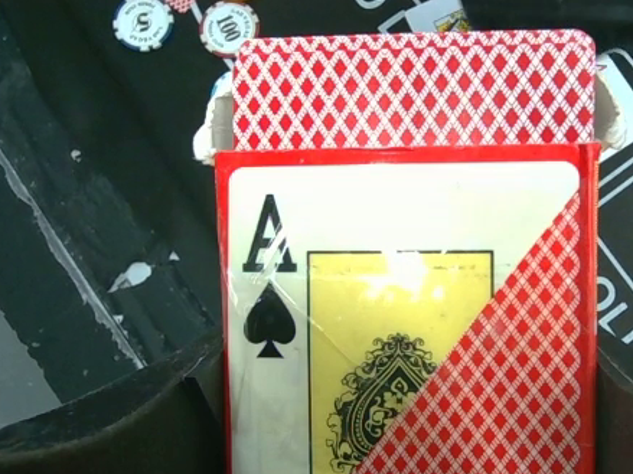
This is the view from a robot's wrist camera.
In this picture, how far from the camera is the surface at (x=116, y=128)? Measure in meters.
approx. 0.438 m
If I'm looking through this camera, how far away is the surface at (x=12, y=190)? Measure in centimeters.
approx. 44.5 cm
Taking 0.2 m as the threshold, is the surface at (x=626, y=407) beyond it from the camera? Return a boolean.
false
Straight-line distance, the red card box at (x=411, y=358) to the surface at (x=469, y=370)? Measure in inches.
approx. 0.4 in
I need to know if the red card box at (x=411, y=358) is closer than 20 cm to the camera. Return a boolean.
true
